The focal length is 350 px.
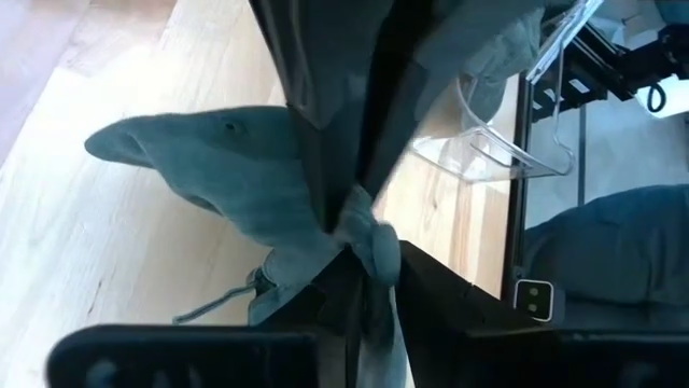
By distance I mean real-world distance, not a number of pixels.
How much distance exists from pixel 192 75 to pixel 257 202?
0.222m

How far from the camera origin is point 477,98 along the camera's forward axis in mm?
362

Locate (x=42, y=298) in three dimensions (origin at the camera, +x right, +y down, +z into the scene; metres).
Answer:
(-0.195, 0.064, 0.220)

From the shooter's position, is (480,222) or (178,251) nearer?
(178,251)

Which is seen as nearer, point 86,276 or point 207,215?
point 86,276

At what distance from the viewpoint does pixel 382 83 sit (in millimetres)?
90

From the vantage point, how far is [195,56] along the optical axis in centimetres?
29.3

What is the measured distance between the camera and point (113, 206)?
247mm

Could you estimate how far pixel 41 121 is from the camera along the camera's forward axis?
0.235 metres

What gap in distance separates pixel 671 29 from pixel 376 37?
0.770 metres

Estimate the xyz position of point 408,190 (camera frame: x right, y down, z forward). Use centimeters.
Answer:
(6.7, -0.8, 38.3)

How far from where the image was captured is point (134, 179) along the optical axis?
0.839ft

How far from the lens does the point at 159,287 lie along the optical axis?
253mm

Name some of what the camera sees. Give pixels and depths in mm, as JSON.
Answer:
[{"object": "cap", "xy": [233, 171], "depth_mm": 116}]

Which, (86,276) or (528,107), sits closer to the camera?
(86,276)

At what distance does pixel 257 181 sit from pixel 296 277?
0.040 metres

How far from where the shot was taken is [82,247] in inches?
9.22

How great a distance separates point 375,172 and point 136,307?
0.226 m
